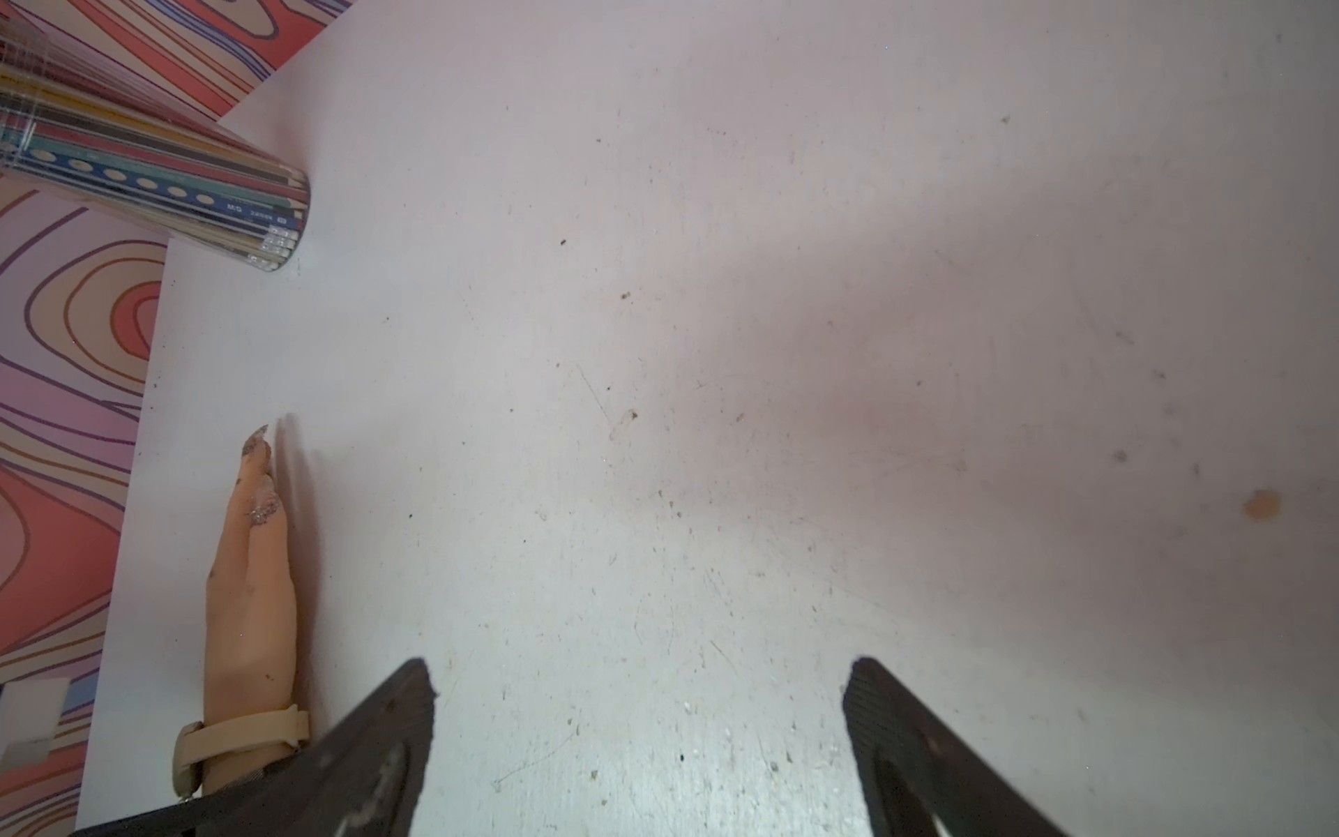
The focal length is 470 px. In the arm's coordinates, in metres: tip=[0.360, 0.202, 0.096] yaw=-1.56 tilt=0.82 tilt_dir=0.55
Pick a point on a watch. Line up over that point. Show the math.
Watch: at (243, 736)
Spot straight below the gripper: (766, 618)
Error right in the image: about -0.275 m
Error up in the image: about -0.074 m
Image right, in the arm's axes = (cos(yaw), sin(yaw)) = (cos(-1.56), sin(-1.56)) = (0.011, -1.000)
Image up, in the arm's axes = (-sin(yaw), cos(yaw)) = (1.000, 0.011)
Move = error right * image right + error up * image up = -0.275 * (0.011, -1.000) + (-0.074) * (1.000, 0.011) = (-0.077, 0.274) m
New position = tip + move = (0.360, 0.202) + (-0.077, 0.274) = (0.283, 0.476) m
Distance to move = sqrt((-0.077)^2 + 0.274^2) = 0.285 m
Lined up before the move (within 0.02 m)? 0.285 >= 0.02, so no
